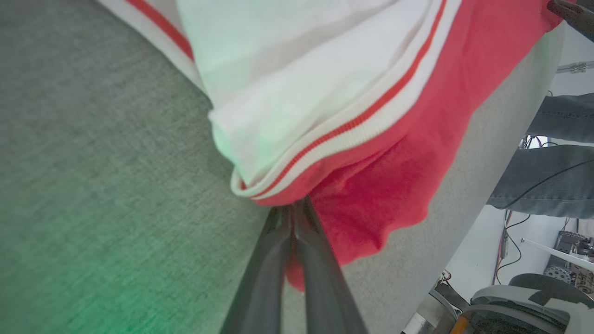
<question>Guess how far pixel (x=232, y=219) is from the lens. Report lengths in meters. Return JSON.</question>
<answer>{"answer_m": 0.094}</answer>
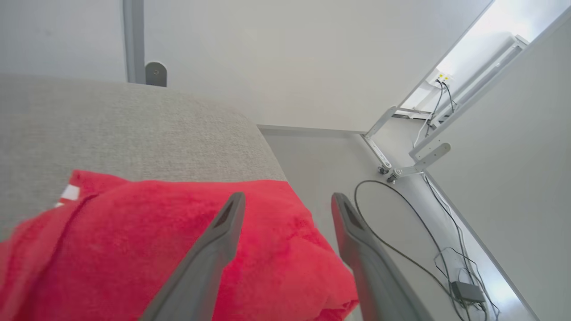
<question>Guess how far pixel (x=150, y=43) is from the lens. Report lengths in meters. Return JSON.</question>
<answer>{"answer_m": 0.402}</answer>
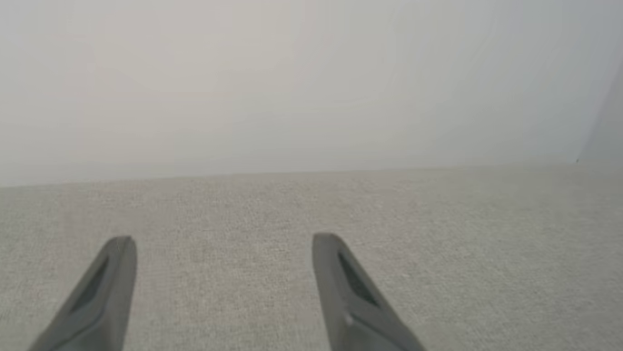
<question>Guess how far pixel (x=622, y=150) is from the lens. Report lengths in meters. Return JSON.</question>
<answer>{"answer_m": 0.841}</answer>
